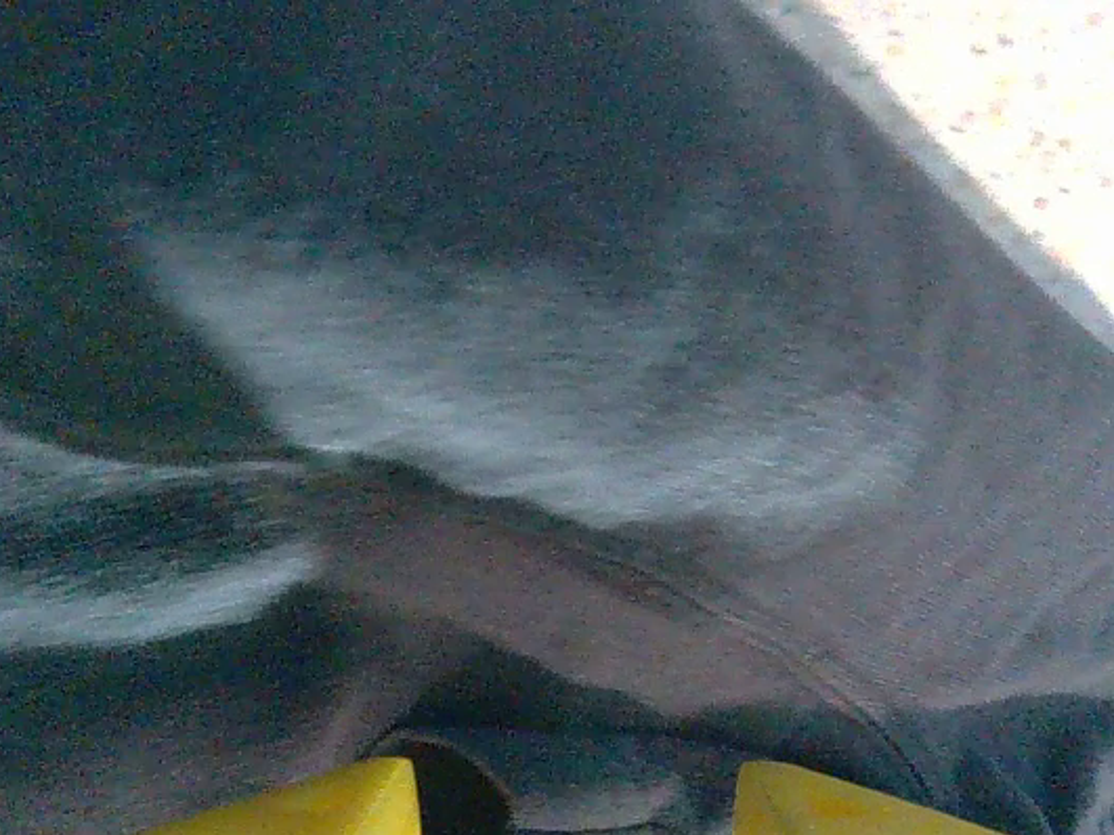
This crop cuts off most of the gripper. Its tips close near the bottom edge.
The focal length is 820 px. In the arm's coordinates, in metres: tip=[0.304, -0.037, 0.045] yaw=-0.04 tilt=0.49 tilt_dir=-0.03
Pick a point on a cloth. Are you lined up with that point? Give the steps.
Cloth: pixel (515, 387)
Where the gripper would land: (499, 689)
Error right in the image ≈ 0.004 m
Error up in the image ≈ 0.043 m
Image right, in the arm's axes = (cos(yaw), sin(yaw)) = (cos(-0.04), sin(-0.04)) = (0.999, -0.040)
Image up, in the arm's axes = (-sin(yaw), cos(yaw)) = (0.040, 0.999)
Move = error right × image right + error up × image up = 0.004 × (0.999, -0.040) + 0.043 × (0.040, 0.999) = (0.006, 0.043) m
Goal = tip + move = (0.304, -0.037) + (0.006, 0.043) = (0.310, 0.006) m
Distance to move = √(0.006² + 0.043²) = 0.043 m
Lined up (within 0.02 m)? 0.043 ≥ 0.02, so no
